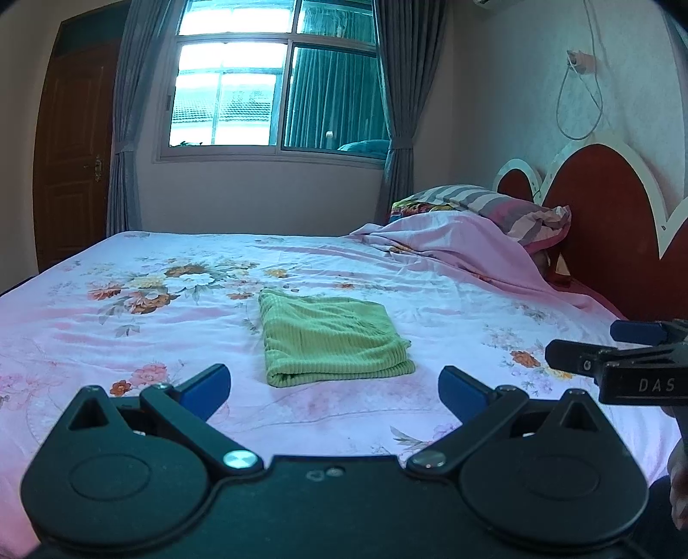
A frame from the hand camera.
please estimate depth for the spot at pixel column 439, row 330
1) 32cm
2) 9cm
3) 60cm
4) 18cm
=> 3
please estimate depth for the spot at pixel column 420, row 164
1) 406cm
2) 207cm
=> 2
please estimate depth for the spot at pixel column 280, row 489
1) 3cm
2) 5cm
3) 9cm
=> 2
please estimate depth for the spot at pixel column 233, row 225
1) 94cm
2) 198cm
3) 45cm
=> 2
